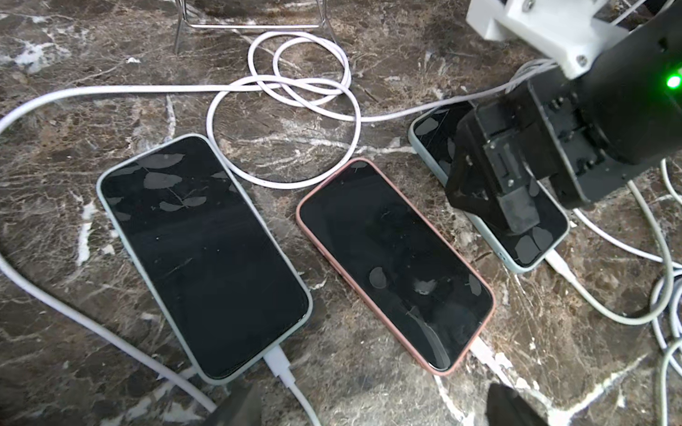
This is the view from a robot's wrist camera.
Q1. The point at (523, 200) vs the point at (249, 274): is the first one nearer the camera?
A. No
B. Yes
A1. B

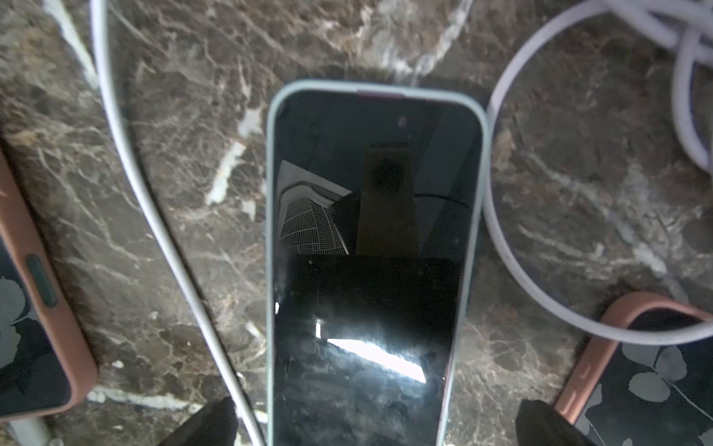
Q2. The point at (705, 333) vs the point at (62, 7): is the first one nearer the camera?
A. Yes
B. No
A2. A

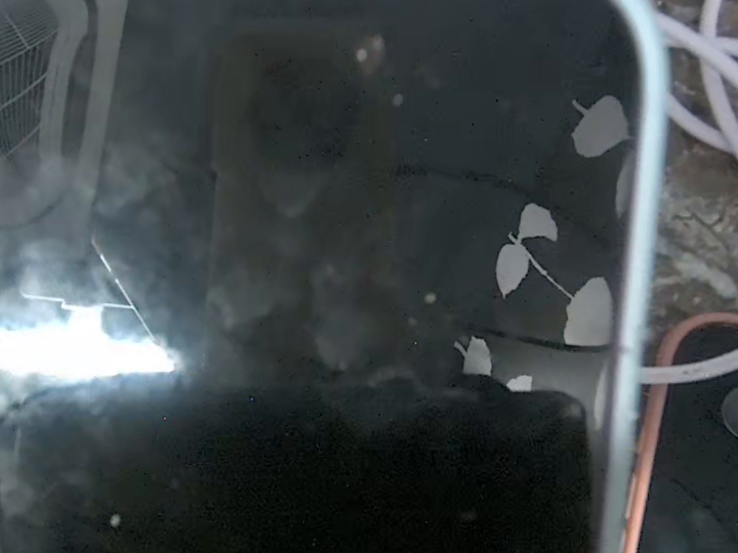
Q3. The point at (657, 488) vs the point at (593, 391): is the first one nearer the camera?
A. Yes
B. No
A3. B

